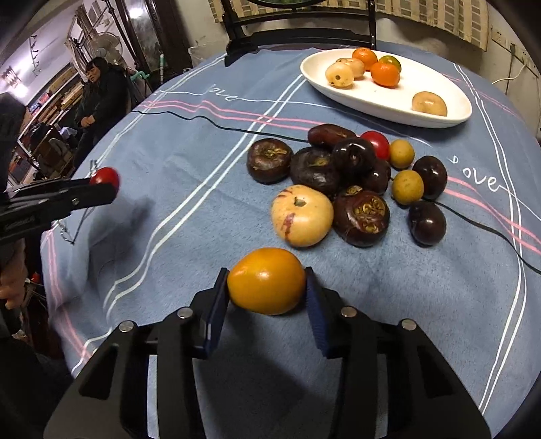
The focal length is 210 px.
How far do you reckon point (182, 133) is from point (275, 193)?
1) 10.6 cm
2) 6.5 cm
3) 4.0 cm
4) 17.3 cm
4
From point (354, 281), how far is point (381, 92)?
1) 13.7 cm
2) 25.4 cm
2
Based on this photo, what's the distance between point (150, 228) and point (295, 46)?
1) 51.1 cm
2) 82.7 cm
1
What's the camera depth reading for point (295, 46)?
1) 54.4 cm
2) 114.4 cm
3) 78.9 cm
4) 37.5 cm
4
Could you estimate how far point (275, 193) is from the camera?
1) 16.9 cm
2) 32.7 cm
1
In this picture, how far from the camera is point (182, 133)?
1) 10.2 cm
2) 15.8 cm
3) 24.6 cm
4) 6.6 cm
3
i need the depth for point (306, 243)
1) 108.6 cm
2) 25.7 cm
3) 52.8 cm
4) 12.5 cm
4
